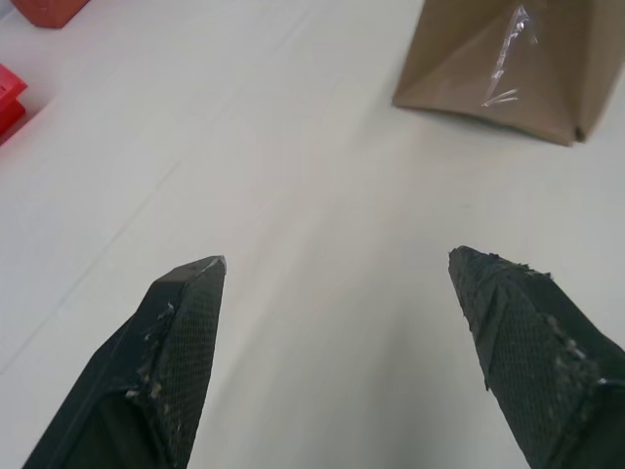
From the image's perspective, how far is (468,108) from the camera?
0.223 metres

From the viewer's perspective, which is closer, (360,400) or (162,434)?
(162,434)

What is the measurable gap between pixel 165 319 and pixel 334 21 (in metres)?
0.312

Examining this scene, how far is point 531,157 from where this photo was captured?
210 mm

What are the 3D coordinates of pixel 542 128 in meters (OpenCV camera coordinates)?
(0.126, -0.059, 0.210)

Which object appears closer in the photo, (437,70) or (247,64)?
(437,70)

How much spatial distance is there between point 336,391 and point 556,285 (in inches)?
4.22

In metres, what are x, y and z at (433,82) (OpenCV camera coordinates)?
(0.073, -0.093, 0.233)

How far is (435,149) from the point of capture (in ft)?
0.738

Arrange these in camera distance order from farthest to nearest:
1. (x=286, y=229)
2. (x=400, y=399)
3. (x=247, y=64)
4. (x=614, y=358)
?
(x=247, y=64) > (x=286, y=229) > (x=400, y=399) > (x=614, y=358)

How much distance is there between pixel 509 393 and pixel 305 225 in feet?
0.496

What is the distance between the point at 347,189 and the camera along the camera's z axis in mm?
223

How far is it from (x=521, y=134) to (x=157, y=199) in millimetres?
227

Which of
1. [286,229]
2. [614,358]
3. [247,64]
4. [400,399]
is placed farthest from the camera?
[247,64]

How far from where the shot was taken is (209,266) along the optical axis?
3.54 inches

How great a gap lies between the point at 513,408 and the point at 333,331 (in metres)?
0.106

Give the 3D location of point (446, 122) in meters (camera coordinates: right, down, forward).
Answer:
(0.082, -0.069, 0.234)

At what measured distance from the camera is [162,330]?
65 millimetres

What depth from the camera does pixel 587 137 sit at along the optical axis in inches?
8.16

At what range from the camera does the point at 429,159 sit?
8.77 inches

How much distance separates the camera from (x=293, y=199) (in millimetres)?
227

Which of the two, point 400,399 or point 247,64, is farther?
point 247,64

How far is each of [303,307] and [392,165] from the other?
0.099 meters
